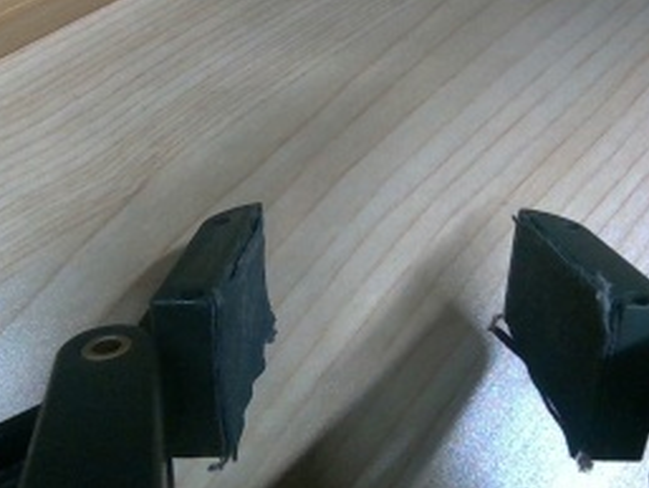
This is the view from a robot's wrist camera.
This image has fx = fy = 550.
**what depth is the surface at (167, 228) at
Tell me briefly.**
The camera depth at the surface at (167, 228) is 11.2 centimetres.

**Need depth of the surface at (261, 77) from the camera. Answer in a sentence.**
The distance between the camera and the surface at (261, 77) comes out to 12.9 centimetres.

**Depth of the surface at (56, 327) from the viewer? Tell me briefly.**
The surface at (56, 327) is at a depth of 10.2 centimetres.

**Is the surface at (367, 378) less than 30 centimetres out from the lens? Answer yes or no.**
Yes

